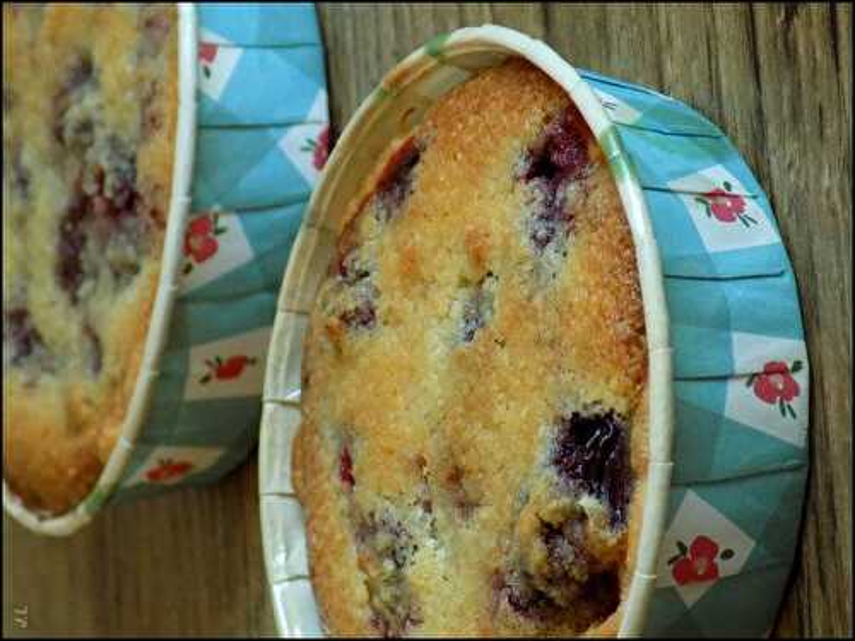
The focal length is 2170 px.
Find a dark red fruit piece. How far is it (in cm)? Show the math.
Position in the image: (556, 175)
Opposite edges: (541, 250), (570, 106)
Size in the image = √((570 - 541)² + (250 - 106)²) = 147 px
Physical size ≈ 2.0 cm
Distance = focal length × physical size / size in the image = 2170 × 2.0 / 147 = 29.5 cm
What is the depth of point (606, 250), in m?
0.283
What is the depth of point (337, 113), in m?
0.377
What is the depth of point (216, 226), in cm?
35.6
